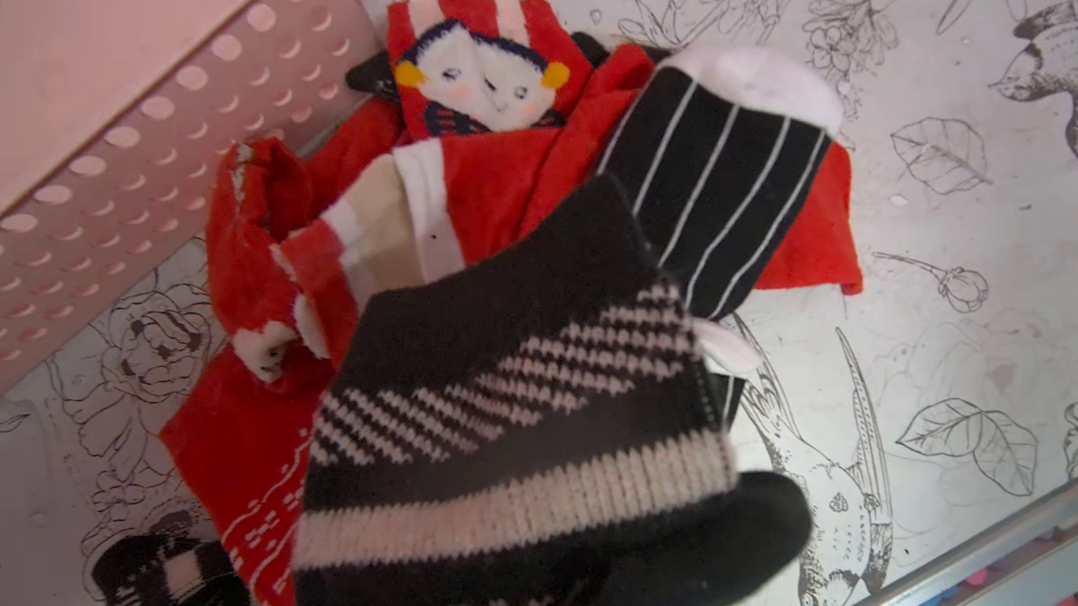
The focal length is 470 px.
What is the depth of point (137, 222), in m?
0.190
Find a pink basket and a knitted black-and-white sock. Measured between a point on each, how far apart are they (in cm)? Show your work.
Pink basket: pixel (110, 63), depth ~ 14.1 cm
Knitted black-and-white sock: pixel (717, 150), depth ~ 15.9 cm
Difference across the image ~ 18.8 cm
Depth difference = 15.9 - 14.1 = 1.8 cm
Straight-line distance = sqrt(difference across the image**2 + depth difference**2) = sqrt(18.8**2 + 1.8**2) = 18.9 cm
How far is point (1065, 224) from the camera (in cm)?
22.0
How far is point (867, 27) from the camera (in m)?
0.222
